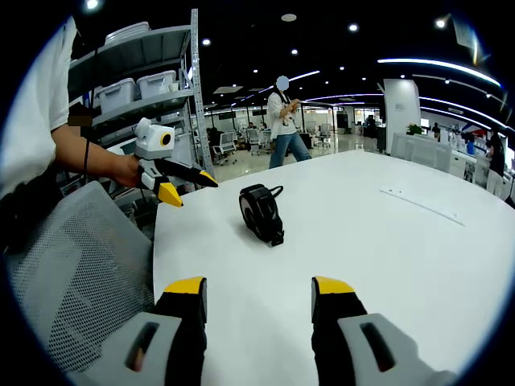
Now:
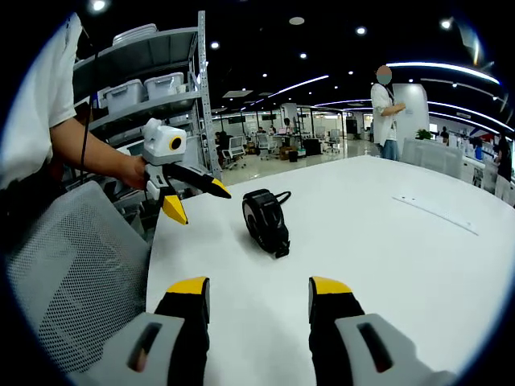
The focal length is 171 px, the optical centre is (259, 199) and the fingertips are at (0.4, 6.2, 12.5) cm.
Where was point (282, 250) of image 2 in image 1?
[277, 239]
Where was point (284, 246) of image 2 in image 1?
[279, 235]
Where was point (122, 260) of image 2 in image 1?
[127, 257]
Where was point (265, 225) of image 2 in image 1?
[261, 217]
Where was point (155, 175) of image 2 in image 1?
[149, 168]
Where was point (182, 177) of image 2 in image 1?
[175, 173]
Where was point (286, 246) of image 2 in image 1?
[281, 235]
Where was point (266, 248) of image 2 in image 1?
[263, 238]
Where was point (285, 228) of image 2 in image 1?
[279, 219]
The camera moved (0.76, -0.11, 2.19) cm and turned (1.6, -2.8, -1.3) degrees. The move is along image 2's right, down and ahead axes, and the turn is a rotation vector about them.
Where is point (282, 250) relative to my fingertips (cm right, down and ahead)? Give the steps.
Same point in image 1: (277, 239)
Lens distortion: small
Corrected for the turn = (277, 239) rotated by (-1.6, 2.8, 1.3) degrees = (285, 245)
Disparity in y = 245 − 250 = -5 px, too small to triangulate
Estimated depth ≈ 24.0 cm
Right of the camera ≈ 3.3 cm
Down from the camera ≈ 7.6 cm
From the fingertips = (right, down, depth) − fingertips = (3.3, 7.6, 24.0) − (0.4, 6.2, 12.5) = (2.9, 1.4, 11.5) cm
Between the fingers? no
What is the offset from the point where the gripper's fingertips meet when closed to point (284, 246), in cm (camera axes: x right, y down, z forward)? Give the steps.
Same point in image 1: (279, 235)
Lens distortion: small
Corrected for the turn = (279, 235) rotated by (-1.6, 2.8, 1.3) degrees = (287, 241)
Disparity in y = 241 − 246 = -5 px, too small to triangulate
Estimated depth ≈ 24.3 cm
Right of the camera ≈ 3.6 cm
Down from the camera ≈ 7.0 cm
From the fingertips = (right, down, depth) − fingertips = (3.6, 7.0, 24.3) − (0.4, 6.2, 12.5) = (3.2, 0.8, 11.8) cm
Between the fingers? no
